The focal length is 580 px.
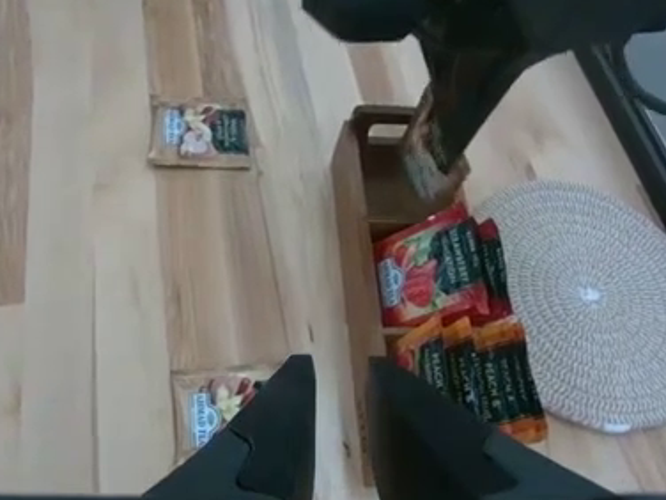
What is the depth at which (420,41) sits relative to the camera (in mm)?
325

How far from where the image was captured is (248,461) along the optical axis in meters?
0.064

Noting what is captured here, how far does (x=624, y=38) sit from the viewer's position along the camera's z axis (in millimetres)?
255

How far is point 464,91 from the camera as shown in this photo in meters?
0.317

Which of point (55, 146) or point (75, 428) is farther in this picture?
point (55, 146)

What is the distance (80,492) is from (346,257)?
0.217 m

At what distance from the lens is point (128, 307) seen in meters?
0.362

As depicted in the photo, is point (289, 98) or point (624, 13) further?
point (289, 98)

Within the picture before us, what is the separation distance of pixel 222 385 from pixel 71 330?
0.101 m

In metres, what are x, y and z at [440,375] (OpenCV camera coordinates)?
(0.057, 0.067, 0.313)

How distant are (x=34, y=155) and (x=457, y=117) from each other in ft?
0.962

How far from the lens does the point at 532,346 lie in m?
0.400

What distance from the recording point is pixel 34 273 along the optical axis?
0.359m

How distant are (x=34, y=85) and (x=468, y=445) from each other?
463 millimetres

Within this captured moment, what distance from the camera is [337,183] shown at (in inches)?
16.84

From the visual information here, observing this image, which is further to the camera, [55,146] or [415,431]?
[55,146]

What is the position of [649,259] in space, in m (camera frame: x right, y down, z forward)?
(0.240, 0.008, 0.459)

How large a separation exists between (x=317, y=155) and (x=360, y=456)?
22.8cm

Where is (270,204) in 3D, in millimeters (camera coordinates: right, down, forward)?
(-47, -33, 423)

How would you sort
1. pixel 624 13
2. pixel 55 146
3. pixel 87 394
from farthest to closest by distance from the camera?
pixel 55 146 → pixel 87 394 → pixel 624 13

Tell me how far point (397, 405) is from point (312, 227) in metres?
0.340

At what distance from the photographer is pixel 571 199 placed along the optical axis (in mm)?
474

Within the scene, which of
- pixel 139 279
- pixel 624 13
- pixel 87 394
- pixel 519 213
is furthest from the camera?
pixel 519 213
